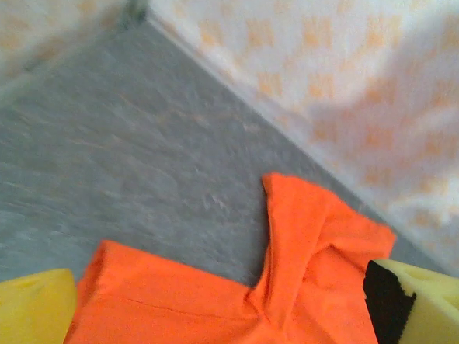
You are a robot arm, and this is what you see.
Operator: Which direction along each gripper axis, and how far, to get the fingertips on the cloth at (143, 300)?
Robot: Left by 80 millimetres; down by 201 millimetres; forward by 158 millimetres.
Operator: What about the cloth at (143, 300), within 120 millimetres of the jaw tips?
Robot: No.
